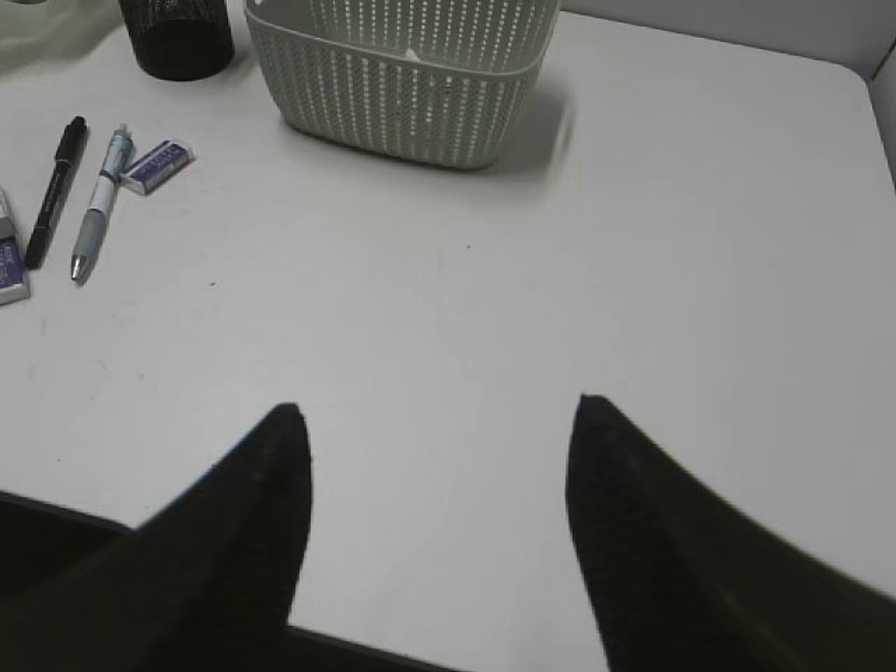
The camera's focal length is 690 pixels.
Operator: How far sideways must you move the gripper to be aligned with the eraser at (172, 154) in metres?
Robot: left by 0.180 meters
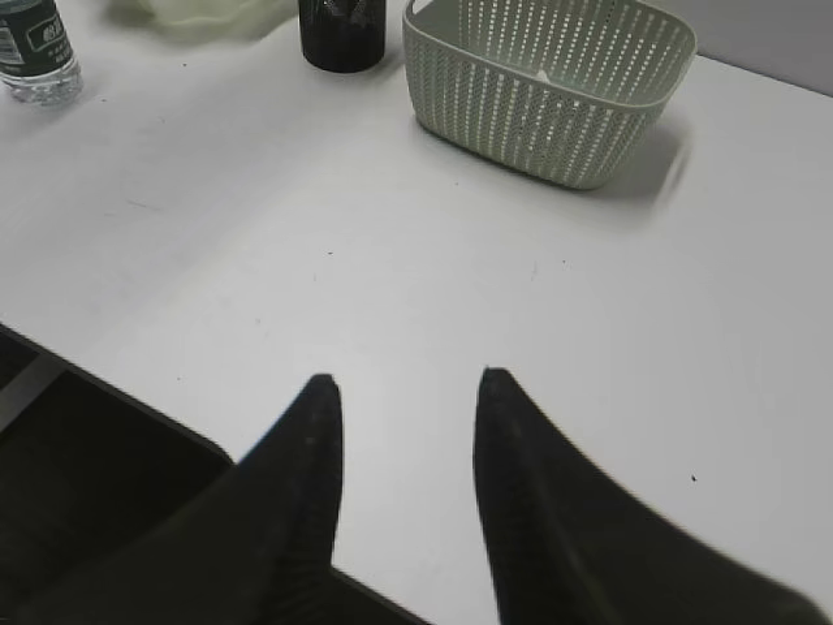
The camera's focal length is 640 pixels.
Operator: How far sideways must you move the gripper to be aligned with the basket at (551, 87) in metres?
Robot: right by 0.099 meters
